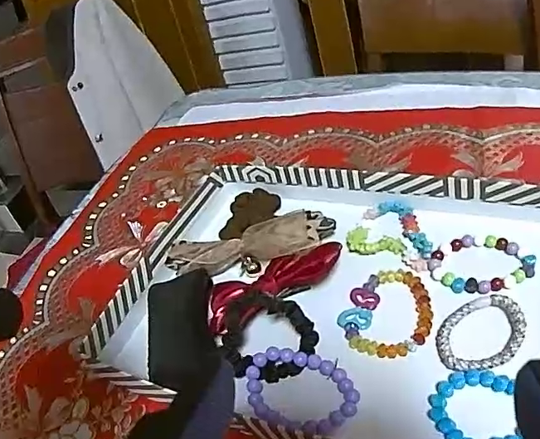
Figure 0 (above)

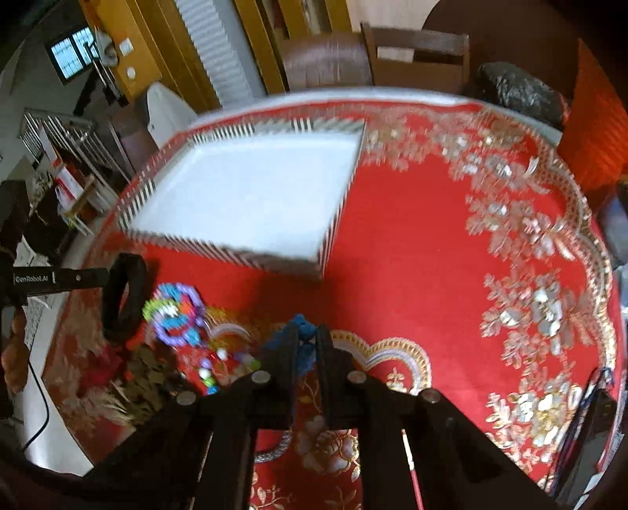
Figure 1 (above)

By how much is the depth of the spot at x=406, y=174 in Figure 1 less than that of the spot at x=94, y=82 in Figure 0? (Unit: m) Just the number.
0.754

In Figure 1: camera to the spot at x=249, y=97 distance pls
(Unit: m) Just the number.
0.933

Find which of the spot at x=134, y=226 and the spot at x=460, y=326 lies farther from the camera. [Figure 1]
spot at x=134, y=226

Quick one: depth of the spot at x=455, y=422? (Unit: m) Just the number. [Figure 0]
0.263

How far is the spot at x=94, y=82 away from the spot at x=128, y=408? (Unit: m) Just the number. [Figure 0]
0.830

